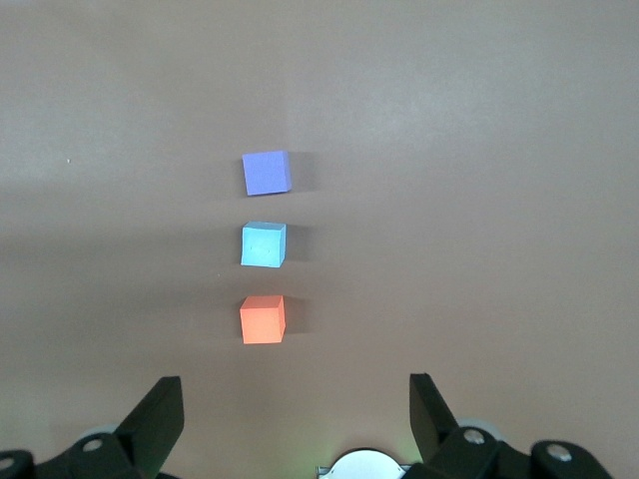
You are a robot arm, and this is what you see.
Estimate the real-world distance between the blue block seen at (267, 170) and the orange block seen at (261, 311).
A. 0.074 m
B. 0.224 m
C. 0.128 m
B
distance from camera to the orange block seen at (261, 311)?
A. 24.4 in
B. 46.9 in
A
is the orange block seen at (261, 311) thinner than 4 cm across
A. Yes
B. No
B
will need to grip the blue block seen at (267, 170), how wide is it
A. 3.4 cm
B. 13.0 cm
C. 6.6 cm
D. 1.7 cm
C
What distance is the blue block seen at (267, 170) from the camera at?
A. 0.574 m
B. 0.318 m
A
